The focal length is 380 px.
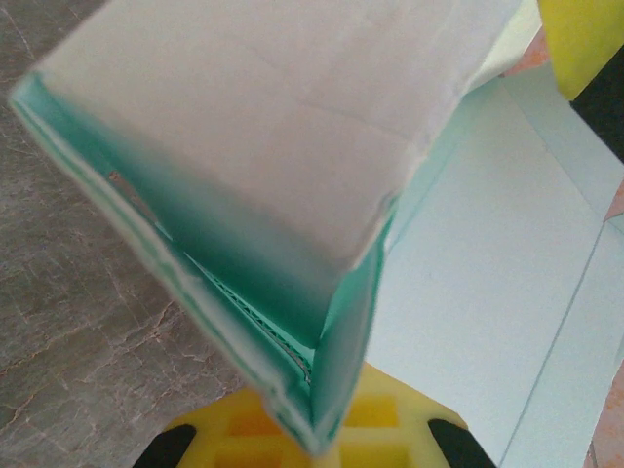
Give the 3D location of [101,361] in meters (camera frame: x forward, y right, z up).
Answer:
(0.175, -0.094, -0.058)

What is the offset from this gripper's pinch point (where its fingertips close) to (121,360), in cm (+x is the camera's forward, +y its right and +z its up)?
(8.7, -8.9, -2.5)

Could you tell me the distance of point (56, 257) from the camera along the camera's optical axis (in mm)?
167

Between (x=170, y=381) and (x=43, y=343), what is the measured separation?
61 mm

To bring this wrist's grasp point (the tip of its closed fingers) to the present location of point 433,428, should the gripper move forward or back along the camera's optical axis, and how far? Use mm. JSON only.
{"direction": "back", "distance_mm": 33}

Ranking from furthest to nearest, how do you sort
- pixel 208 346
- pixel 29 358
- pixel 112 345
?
pixel 208 346 → pixel 112 345 → pixel 29 358

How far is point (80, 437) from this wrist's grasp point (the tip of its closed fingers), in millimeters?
135

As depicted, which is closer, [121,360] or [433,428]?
[433,428]

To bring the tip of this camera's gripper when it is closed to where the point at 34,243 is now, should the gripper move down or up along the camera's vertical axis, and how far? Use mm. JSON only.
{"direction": "up", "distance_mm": 31}

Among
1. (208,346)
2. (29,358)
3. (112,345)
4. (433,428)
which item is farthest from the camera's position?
(208,346)

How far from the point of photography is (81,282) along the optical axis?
17.3cm

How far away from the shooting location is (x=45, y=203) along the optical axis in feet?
0.55

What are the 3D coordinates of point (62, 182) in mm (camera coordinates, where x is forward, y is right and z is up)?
(172, -110, 24)

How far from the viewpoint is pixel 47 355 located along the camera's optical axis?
161mm

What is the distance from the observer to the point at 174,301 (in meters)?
0.20

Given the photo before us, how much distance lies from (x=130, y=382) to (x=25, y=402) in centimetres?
4.0

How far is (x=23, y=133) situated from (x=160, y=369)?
0.12 metres

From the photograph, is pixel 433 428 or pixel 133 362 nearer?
pixel 433 428

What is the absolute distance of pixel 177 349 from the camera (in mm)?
199

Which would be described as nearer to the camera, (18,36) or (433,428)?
(433,428)

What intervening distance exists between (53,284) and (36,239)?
0.02m

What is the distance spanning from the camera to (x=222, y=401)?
0.237 feet

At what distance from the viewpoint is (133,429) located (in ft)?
0.59

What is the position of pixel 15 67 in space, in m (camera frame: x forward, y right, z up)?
(0.164, -0.126, 0.072)

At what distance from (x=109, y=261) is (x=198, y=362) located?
0.07m

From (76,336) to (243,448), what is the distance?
0.14 metres

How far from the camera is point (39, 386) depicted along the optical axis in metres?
0.16
